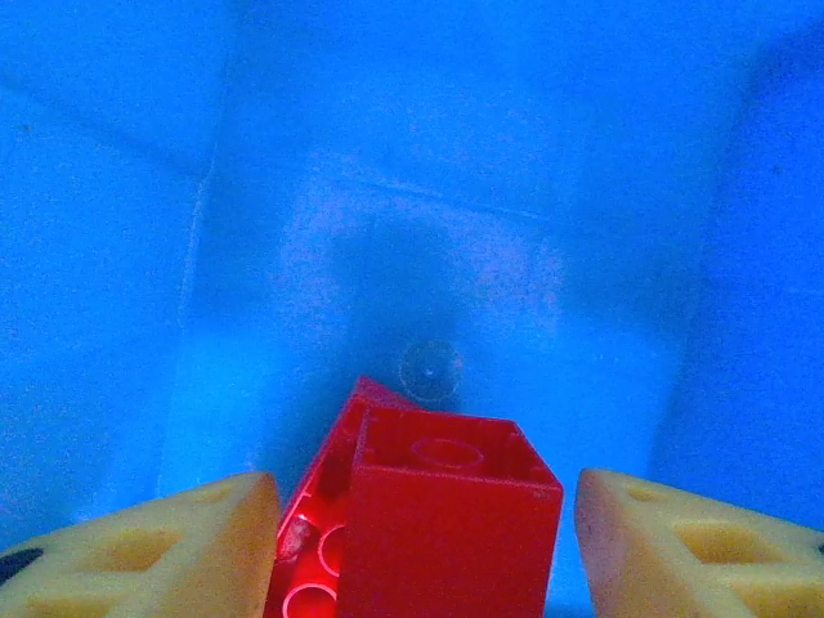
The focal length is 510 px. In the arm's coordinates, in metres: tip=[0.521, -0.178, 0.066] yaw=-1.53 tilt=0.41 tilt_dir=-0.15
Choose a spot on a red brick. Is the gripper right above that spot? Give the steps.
Red brick: at (444, 520)
Spot straight below the gripper: (425, 499)
Error right in the picture ≈ 0.001 m
Error up in the picture ≈ 0.005 m (as if seen from straight overhead; perspective puts the point's pixel below the landing spot)
Picture right, in the arm's axes = (cos(yaw), sin(yaw)) = (cos(-1.53), sin(-1.53)) = (0.041, -0.999)
Picture up, in the arm's axes = (-sin(yaw), cos(yaw)) = (0.999, 0.041)
Move = error right * picture right + error up * picture up = 0.001 * (0.041, -0.999) + 0.005 * (0.999, 0.041) = (0.005, -0.001) m
Target = tip + move = (0.521, -0.178) + (0.005, -0.001) = (0.526, -0.179) m
Length of the move = sqrt(0.005^2 + (-0.001)^2) = 0.005 m
Lined up (within 0.02 m)? 0.005 < 0.02, so yes
